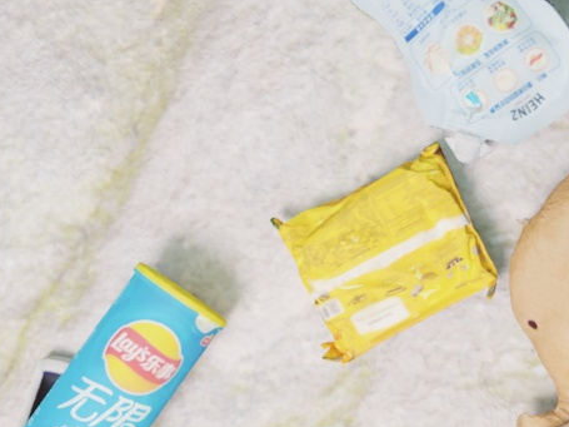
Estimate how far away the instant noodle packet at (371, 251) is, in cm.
75.3
